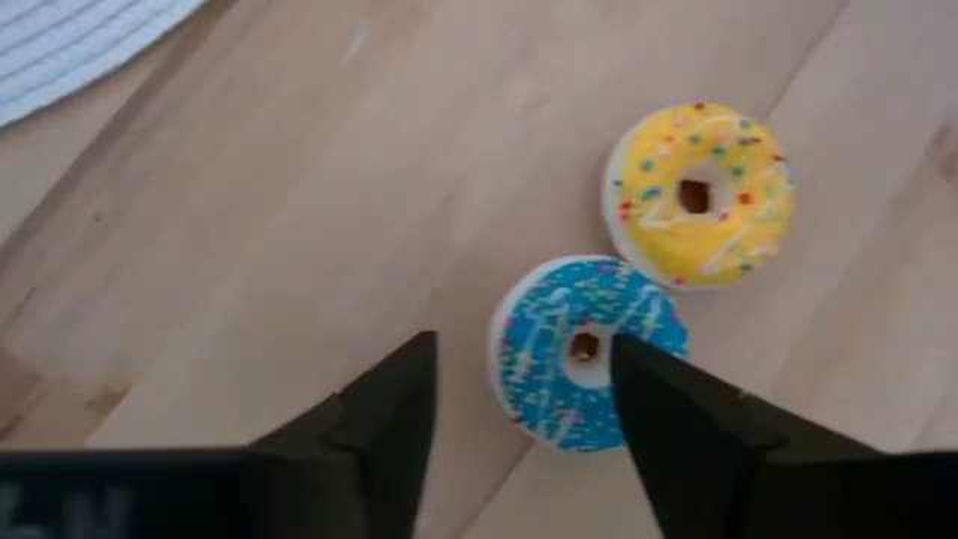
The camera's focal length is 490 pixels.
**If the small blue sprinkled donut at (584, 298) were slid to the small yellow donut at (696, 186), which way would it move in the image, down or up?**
up

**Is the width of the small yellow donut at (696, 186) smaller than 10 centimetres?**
yes

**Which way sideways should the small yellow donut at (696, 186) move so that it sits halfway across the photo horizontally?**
left

